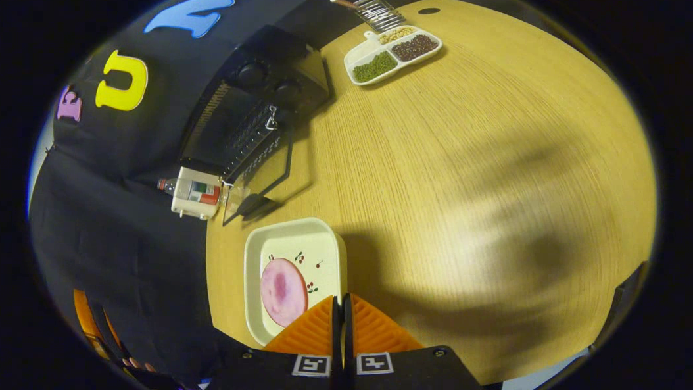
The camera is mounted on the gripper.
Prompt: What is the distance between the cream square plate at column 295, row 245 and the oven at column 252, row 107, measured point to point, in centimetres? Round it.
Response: About 32 cm apart.

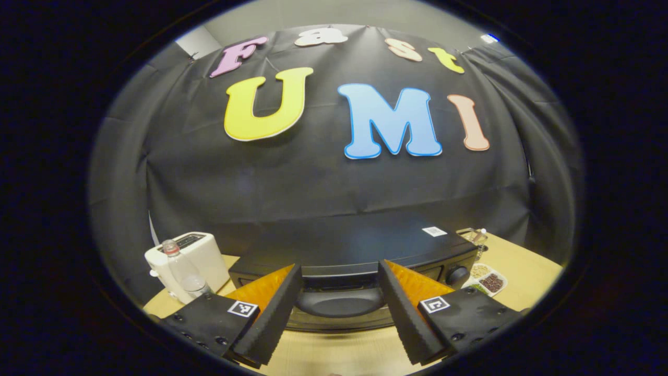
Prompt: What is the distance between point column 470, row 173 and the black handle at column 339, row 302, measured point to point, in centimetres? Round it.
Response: About 68 cm apart.

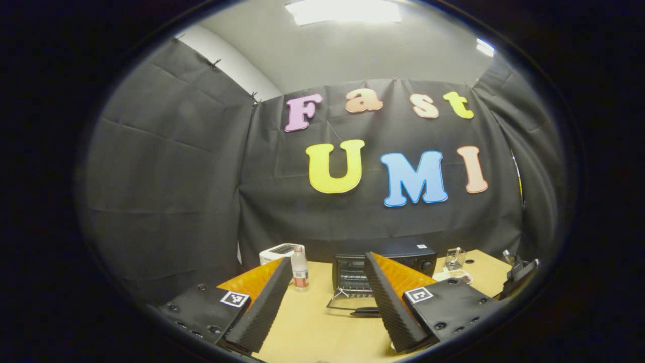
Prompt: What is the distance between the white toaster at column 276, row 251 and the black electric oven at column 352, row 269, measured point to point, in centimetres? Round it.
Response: About 33 cm apart.

